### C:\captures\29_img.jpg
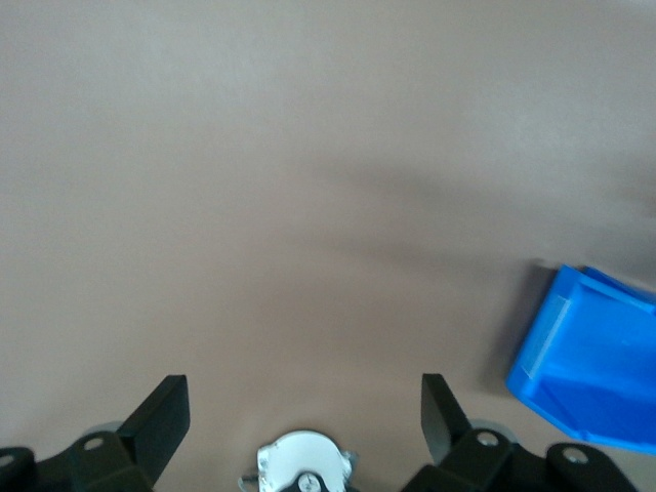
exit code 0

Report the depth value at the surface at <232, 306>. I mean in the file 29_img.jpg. 0.705m
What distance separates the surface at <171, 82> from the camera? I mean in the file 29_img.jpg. 0.584m
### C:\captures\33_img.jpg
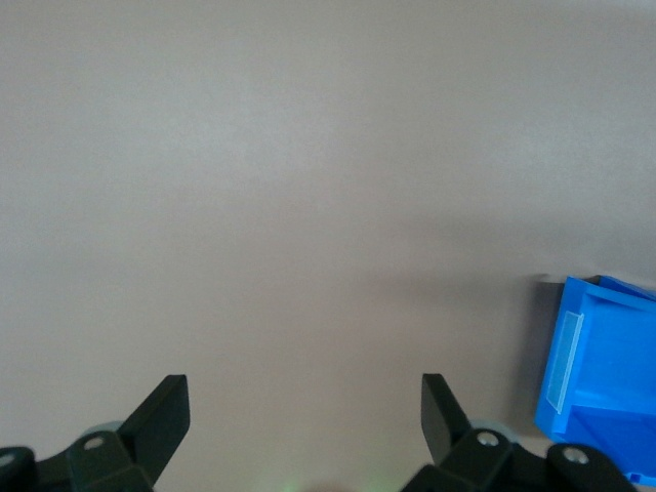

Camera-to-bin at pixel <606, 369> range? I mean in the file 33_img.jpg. 0.649m
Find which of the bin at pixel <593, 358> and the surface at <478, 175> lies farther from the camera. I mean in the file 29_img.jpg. the bin at pixel <593, 358>
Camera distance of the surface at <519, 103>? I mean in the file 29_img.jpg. 0.605m
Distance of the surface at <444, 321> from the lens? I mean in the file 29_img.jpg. 0.724m
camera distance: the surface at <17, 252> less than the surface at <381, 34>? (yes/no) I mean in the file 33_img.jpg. no
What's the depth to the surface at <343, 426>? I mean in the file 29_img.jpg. 0.797m
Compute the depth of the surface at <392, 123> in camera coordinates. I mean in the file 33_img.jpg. 0.601m
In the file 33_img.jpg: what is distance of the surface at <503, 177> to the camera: 0.604m
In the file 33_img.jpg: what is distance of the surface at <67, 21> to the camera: 0.604m
